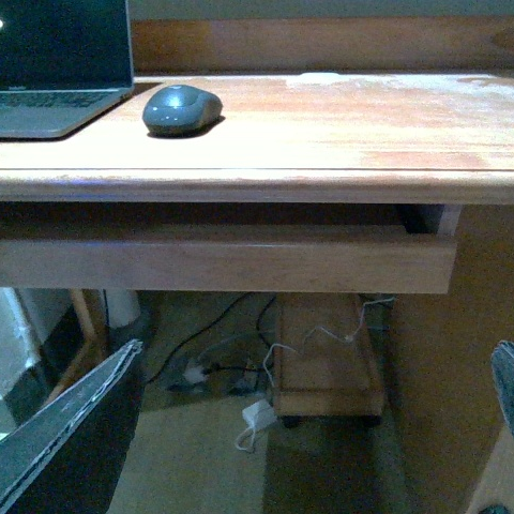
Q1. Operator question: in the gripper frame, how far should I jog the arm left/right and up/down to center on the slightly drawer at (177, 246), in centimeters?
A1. Left by 9.3 centimeters / down by 9.4 centimeters

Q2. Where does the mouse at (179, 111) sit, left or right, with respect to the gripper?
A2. Left

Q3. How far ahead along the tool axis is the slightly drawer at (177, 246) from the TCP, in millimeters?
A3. 231 millimeters

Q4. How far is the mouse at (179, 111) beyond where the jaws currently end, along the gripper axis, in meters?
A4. 0.315 meters

